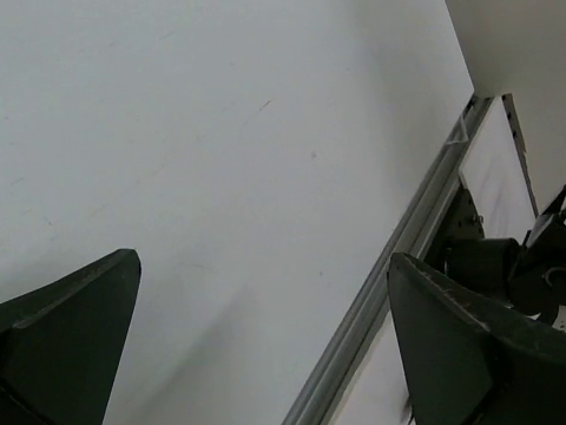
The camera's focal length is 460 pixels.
* **the surface at <117, 161> depth (cm):** 21.1
* **the surface at <293, 183>/the surface at <469, 24> closer to camera:** surface at <293, 183>
* **far object the surface at <278, 139> vs the surface at <30, 207>:** surface at <278, 139>
* **depth at the surface at <557, 220> (cm):** 34.1
* **direct distance the surface at <30, 207>–the surface at <117, 161> (cm):** 4.4
* **sensor-to-surface at <399, 273> distance (cm):** 13.7
* **straight-line distance the surface at <399, 273> to the surface at <293, 183> (cm):** 17.1
